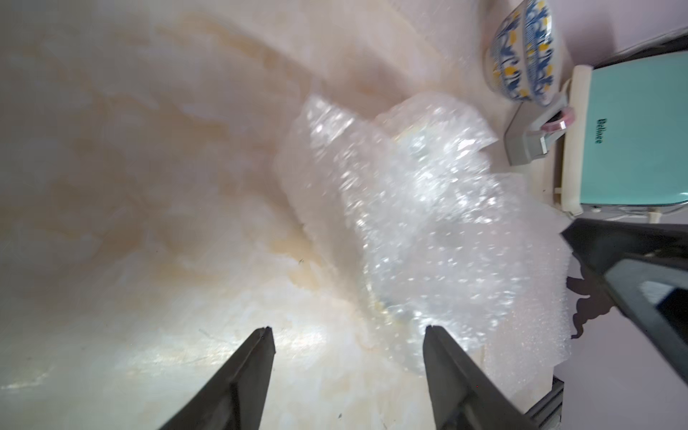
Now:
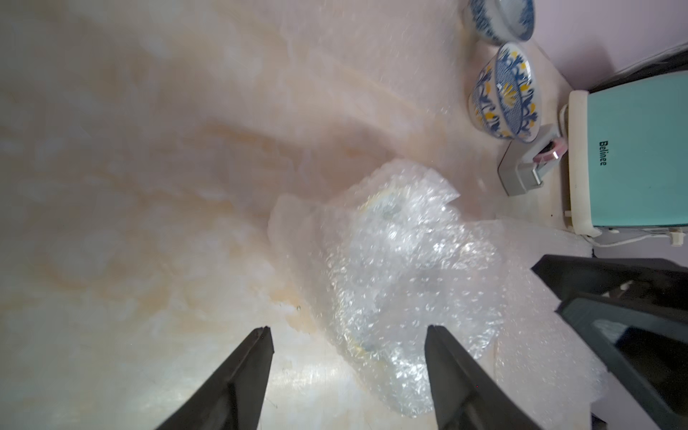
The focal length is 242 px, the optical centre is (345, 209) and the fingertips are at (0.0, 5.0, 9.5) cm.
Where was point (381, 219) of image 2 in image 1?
[411, 158]
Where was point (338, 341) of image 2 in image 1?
[359, 294]
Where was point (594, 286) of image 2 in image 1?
[630, 250]
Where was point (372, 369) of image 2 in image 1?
[392, 326]
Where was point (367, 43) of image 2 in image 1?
out of view
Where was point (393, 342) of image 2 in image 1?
[418, 296]
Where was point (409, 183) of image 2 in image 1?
[445, 119]
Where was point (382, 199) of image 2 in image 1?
[413, 135]
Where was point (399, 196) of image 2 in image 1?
[430, 135]
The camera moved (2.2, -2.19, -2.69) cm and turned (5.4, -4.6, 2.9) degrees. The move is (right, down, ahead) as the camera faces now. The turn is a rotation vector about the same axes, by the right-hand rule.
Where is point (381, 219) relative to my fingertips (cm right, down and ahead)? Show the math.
In image 1: (411, 158)
Lens distortion: small
Corrected for the turn = (411, 158) rotated by (-5.4, 4.6, -2.9) degrees = (429, 177)
Disparity in x = 429 - 381 = 48 px
Pixels from centre = 429 - 345 = 84 px
Depth = (focal length * move right - pixels from centre * move ahead) / disparity = (242 * 2.2 - 84 * (-2.69)) / 48 = (532.4 - (-225.96)) / 48 = 758.36 / 48 = 15.8 cm
Right of the camera = (x - centre x) * depth / focal length = (381 - 345) * 15.8 / 242 = 2.4 cm
Down from the camera = (y - centre y) * depth / focal length = (219 - 209) * 15.8 / 242 = 0.7 cm
Offset = (right, down, depth) - fingertips = (2.4, 0.7, 15.8) - (0.0, 5.0, 9.5) = (2.4, -4.3, 6.3) cm
Would closing now pinch that exact spot? no
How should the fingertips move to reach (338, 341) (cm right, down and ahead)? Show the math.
In image 1: (359, 294)
Lens distortion: small
Corrected for the turn = (359, 294) rotated by (-5.4, 4.6, -2.9) degrees = (385, 320)
Disparity in x = 385 - 338 = 47 px
Pixels from centre = 385 - 345 = 40 px
Depth = (focal length * move right - pixels from centre * move ahead) / disparity = (242 * 2.2 - 40 * (-2.69)) / 47 = (532.4 - (-107.6)) / 47 = 640 / 47 = 13.6 cm
Right of the camera ≈ -0.4 cm
Down from the camera ≈ 7.0 cm
Offset = (right, down, depth) - fingertips = (-0.4, 7.0, 13.6) - (0.0, 5.0, 9.5) = (-0.4, 2.0, 4.1) cm
Would closing now pinch that exact spot? no
